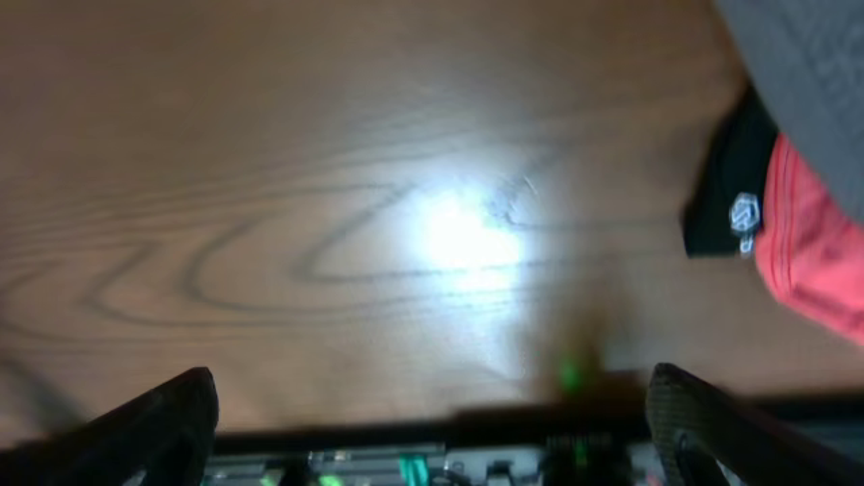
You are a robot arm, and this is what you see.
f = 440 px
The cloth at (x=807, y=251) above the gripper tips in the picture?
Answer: Yes
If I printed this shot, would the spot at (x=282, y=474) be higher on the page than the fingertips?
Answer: No
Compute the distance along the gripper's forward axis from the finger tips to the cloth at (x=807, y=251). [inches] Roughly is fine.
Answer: About 5in
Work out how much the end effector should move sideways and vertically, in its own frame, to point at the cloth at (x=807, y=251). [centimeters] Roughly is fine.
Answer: Right 20cm; down 3cm
